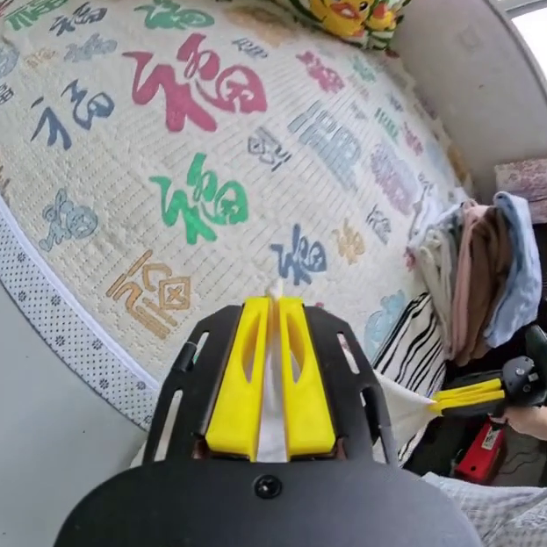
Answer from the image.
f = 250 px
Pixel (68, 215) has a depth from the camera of 0.177 m.
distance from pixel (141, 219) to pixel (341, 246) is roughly 0.244 m
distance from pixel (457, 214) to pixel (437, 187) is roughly 0.207 m
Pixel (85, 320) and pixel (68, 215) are 0.098 m apart.
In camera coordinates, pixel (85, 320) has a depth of 0.172 m.
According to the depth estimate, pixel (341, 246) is 0.325 m from the camera.
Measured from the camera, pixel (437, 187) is 0.542 m away.
